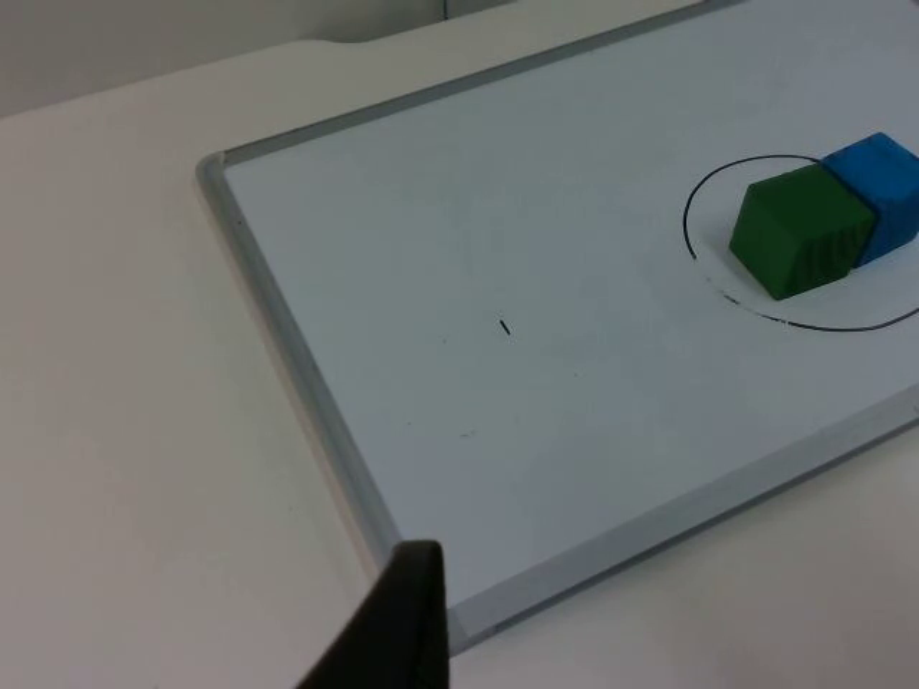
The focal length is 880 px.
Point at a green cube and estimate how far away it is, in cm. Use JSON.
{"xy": [801, 230], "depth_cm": 47.2}
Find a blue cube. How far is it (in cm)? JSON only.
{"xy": [876, 165], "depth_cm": 50.0}
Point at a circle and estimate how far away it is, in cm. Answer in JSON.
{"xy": [879, 294], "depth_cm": 50.7}
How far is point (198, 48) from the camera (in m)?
0.697
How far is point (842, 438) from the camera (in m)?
0.449
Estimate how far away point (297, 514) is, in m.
0.434
